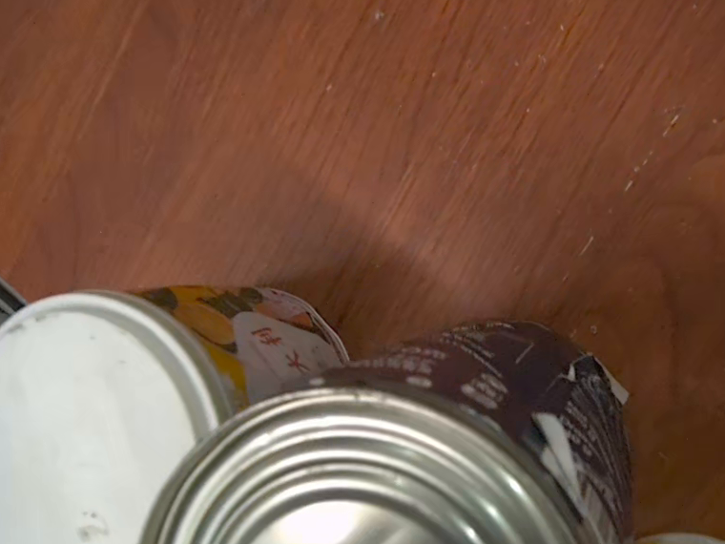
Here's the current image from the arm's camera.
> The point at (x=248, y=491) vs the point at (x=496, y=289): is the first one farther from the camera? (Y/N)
N.
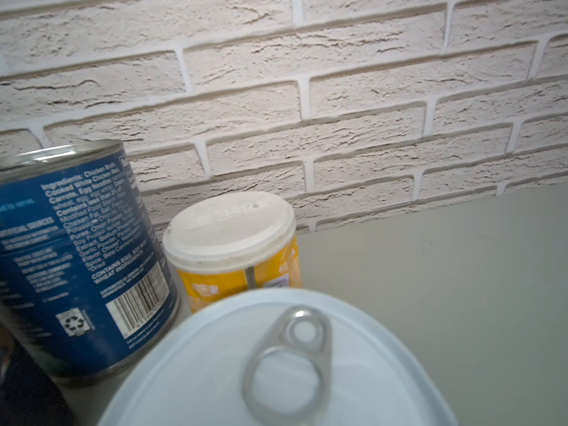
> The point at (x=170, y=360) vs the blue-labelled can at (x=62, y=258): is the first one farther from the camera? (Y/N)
N.
